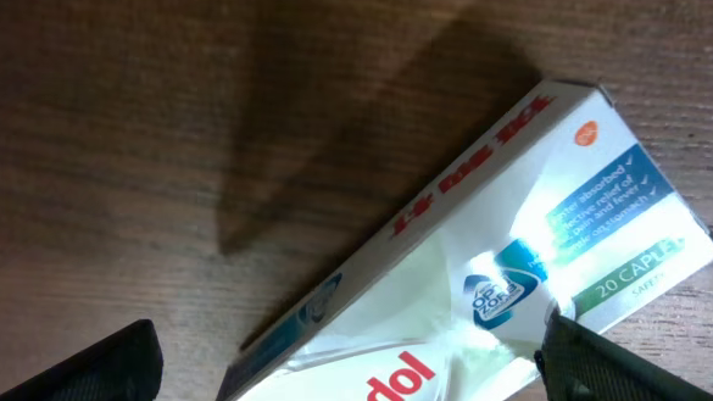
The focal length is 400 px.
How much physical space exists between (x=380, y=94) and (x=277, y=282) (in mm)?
61

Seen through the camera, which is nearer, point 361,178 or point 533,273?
point 533,273

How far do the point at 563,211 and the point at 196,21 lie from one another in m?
0.090

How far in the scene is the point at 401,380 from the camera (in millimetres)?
93

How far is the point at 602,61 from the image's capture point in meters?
0.093

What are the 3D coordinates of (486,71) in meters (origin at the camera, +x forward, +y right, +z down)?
(0.094, 0.031, -0.031)

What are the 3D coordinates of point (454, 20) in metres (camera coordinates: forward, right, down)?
(0.090, 0.022, -0.041)

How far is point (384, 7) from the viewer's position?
0.090m

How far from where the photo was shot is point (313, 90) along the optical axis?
96 mm

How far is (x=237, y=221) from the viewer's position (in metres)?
0.109

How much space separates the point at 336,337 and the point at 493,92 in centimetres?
6.8

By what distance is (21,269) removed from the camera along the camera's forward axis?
0.117m

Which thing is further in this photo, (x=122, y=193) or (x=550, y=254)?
(x=122, y=193)

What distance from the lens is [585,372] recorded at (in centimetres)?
7.8

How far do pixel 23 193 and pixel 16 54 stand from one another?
0.122 feet

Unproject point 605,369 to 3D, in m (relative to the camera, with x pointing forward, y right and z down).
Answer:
(0.072, 0.046, 0.031)

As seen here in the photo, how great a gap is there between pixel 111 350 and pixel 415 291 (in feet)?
0.204

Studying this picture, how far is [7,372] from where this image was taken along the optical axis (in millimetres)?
131

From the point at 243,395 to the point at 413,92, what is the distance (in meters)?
0.085

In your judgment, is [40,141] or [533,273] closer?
[533,273]

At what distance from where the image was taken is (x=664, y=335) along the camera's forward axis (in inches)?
4.71
